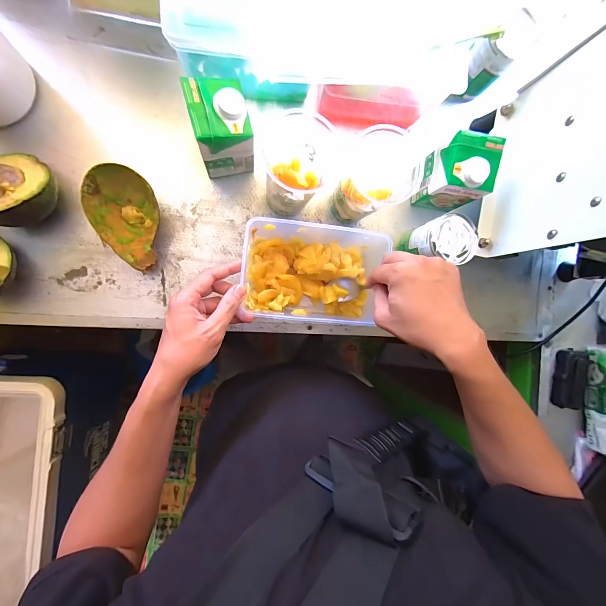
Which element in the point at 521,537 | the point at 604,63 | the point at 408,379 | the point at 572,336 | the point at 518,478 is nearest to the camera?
the point at 521,537

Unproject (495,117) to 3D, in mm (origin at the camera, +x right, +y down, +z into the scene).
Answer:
(321, -308, 492)

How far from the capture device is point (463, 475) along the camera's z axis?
16.47 inches

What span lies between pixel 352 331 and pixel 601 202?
1.110 ft

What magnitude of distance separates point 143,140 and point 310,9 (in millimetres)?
320

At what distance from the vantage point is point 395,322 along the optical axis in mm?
317

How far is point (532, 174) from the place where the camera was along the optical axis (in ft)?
1.371

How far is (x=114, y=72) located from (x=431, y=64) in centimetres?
49.0

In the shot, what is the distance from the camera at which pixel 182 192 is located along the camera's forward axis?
1.498 ft

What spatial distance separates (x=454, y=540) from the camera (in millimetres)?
220

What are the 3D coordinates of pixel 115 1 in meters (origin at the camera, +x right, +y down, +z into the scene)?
(-0.256, -0.412, 0.404)

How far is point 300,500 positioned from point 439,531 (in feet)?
0.350

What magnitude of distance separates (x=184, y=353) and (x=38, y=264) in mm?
294

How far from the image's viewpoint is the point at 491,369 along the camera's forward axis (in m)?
0.296

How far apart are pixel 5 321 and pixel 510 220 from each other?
2.461ft

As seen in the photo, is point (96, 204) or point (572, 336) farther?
point (572, 336)

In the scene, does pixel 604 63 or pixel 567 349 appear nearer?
pixel 604 63

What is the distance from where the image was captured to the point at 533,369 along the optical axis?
0.574 meters

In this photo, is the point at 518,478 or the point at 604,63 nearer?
the point at 518,478

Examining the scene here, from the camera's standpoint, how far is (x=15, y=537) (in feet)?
1.599

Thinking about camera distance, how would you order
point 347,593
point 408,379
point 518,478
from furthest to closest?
point 408,379 > point 518,478 > point 347,593

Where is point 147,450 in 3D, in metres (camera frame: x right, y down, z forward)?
(-0.171, 0.162, 0.325)

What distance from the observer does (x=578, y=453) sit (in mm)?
560
